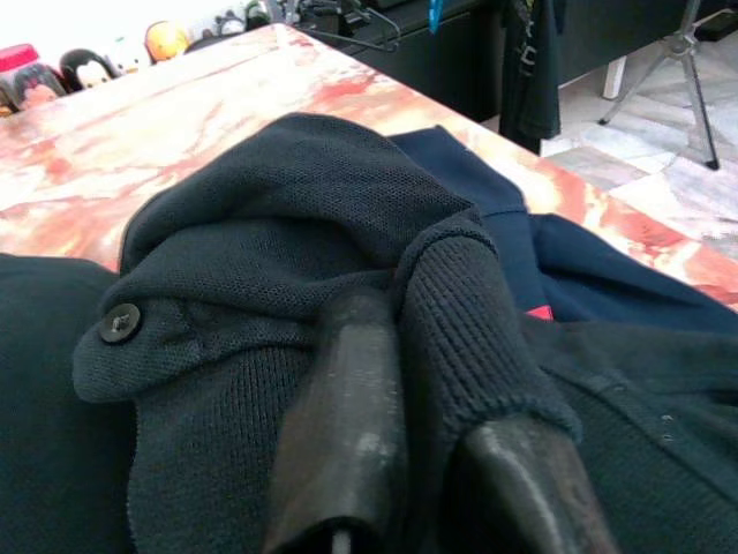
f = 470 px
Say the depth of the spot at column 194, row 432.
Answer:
8.5 cm.
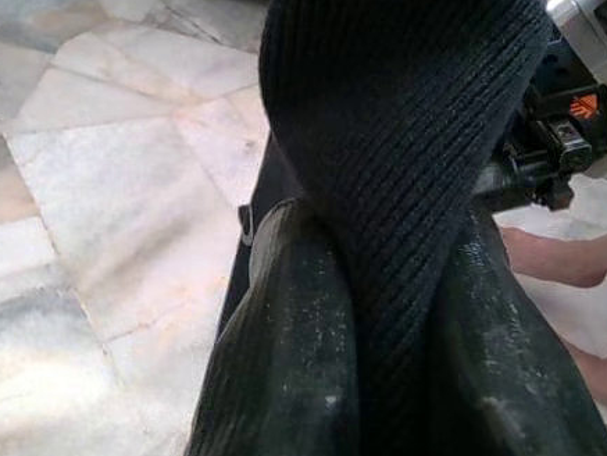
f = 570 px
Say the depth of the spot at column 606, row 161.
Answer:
22.9 cm.
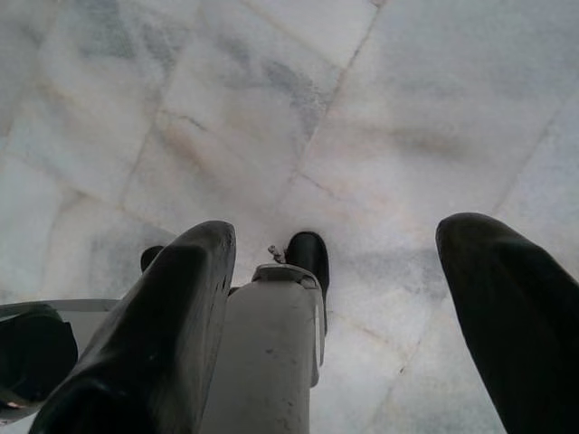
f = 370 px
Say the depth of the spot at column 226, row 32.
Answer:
62.4 cm.
